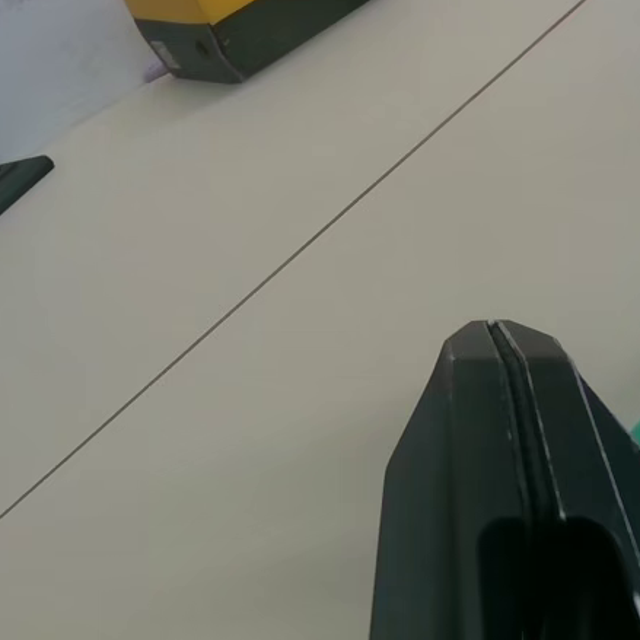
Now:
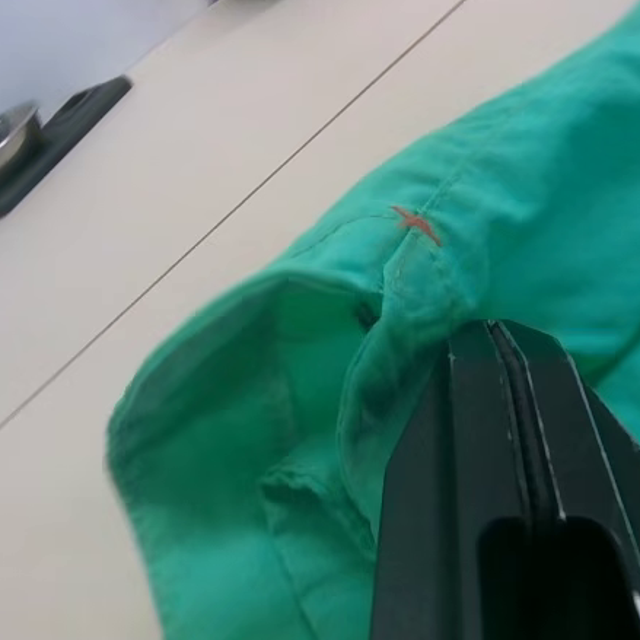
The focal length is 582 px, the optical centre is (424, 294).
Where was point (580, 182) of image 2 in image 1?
hidden
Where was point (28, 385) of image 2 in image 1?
out of view
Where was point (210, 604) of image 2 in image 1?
out of view
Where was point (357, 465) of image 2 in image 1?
out of view
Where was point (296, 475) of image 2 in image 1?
out of view
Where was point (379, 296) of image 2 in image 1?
out of view
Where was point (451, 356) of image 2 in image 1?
on the gripper
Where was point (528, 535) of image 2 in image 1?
on the gripper
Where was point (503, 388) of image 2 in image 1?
on the gripper
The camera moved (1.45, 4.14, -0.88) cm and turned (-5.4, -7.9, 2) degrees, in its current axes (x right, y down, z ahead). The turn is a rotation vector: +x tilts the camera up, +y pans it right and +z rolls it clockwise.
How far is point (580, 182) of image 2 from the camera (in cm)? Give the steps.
In image 1: hidden, so can't triangulate
Depth ≈ 10.1 cm
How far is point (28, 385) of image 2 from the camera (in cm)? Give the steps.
In image 1: out of view, so can't triangulate
Depth ≈ 26.2 cm
